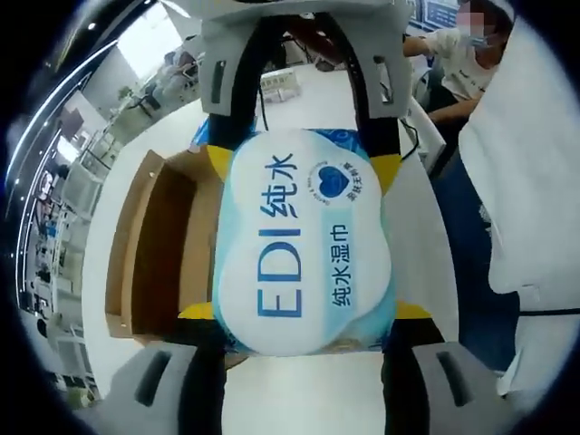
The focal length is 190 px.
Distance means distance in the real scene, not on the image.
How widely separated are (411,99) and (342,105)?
21.4 cm

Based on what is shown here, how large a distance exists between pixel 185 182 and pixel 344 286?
34.5cm

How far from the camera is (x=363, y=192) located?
9.0cm

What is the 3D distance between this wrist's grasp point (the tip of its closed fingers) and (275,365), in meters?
0.157

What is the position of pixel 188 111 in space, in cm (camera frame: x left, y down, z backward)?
(39.9, -39.2, -51.5)

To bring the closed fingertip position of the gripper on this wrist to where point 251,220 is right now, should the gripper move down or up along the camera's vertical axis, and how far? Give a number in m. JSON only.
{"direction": "up", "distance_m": 0.050}

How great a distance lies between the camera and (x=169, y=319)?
22.4cm

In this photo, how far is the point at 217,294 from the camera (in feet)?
0.257

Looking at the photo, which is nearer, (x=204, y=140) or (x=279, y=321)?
(x=279, y=321)

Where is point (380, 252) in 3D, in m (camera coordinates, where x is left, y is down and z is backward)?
(-0.035, 0.014, -0.079)

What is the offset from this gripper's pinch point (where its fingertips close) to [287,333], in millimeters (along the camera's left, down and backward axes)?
(3, -5, 56)

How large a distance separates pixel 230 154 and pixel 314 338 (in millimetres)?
118

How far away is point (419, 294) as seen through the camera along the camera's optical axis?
0.195m

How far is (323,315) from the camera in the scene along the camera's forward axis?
7.0cm

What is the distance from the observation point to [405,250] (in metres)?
0.221

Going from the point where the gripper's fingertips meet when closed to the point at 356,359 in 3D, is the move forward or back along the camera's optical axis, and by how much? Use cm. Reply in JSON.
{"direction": "forward", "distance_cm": 5.7}

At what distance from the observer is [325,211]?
8.6cm

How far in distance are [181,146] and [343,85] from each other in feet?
1.487

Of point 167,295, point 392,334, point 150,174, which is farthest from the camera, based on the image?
point 150,174

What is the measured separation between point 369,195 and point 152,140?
776 millimetres

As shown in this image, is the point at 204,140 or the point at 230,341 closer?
the point at 230,341

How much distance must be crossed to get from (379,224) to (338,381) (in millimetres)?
216

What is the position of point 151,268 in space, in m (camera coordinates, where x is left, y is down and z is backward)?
(0.226, 0.073, -0.219)

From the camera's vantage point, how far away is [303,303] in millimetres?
73

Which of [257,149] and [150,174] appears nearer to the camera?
[257,149]

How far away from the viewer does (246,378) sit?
19.0cm

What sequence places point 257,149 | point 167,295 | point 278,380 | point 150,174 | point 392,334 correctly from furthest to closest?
point 150,174 > point 167,295 > point 278,380 > point 257,149 > point 392,334
